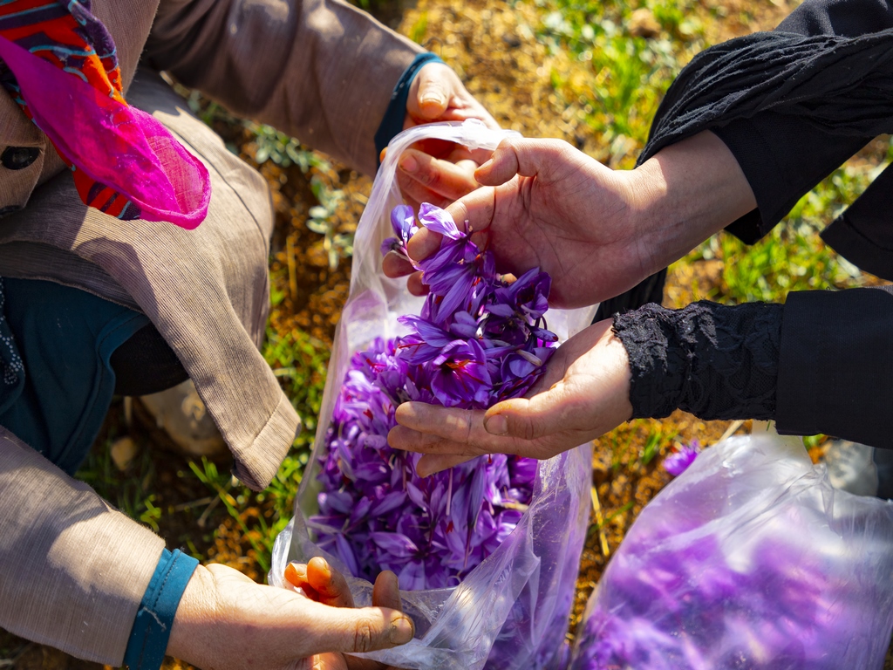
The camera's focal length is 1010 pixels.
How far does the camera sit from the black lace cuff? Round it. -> It's roughly 68 cm from the lens.
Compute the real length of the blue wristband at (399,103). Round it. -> 10 cm, roughly.
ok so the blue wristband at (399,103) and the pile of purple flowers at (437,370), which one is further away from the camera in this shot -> I'd go with the blue wristband.
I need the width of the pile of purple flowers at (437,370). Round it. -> Probably around 16 cm.
